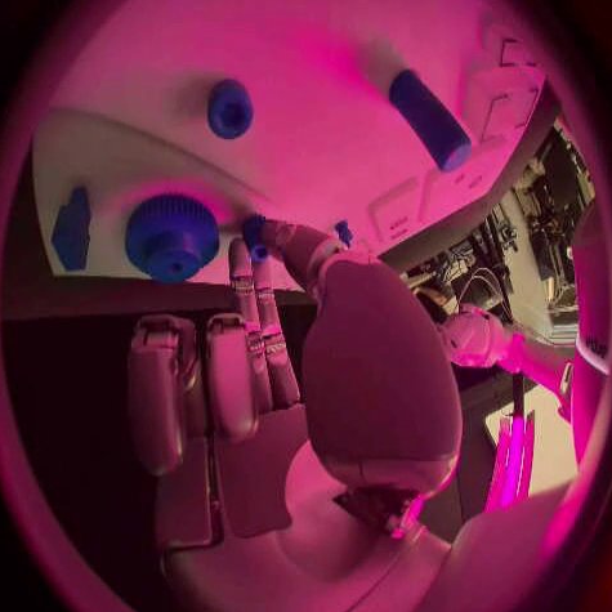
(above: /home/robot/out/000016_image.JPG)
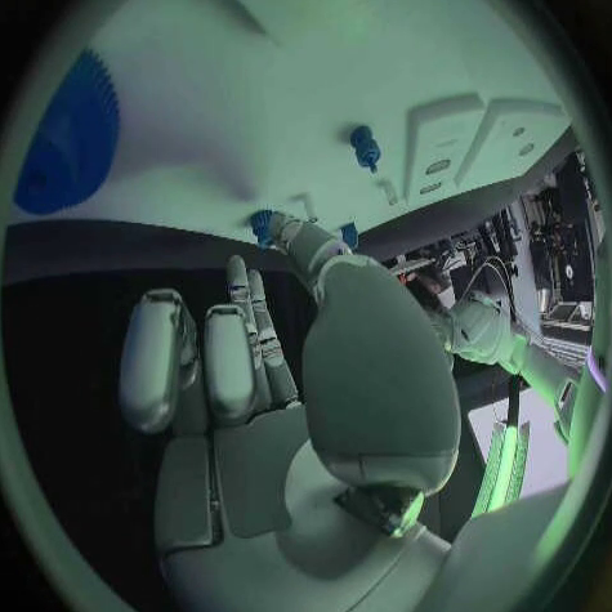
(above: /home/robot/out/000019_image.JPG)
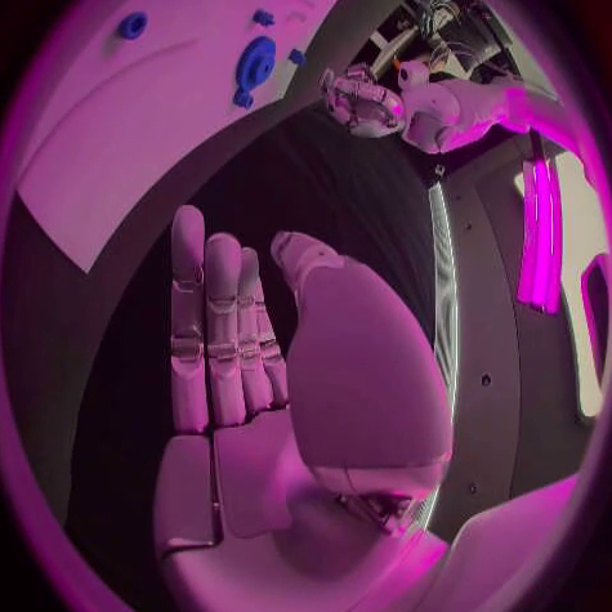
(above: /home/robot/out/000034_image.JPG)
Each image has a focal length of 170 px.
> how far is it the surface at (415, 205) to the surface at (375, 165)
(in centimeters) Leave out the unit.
65.9
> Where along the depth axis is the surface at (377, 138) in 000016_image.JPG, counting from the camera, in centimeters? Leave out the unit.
8.4
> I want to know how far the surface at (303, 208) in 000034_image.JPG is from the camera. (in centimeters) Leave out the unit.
81.8
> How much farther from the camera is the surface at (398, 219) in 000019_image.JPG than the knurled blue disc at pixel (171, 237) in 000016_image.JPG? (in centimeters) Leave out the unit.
16.2
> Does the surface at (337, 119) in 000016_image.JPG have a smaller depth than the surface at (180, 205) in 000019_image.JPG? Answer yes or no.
yes
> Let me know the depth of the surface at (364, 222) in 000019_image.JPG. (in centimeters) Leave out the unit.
21.7
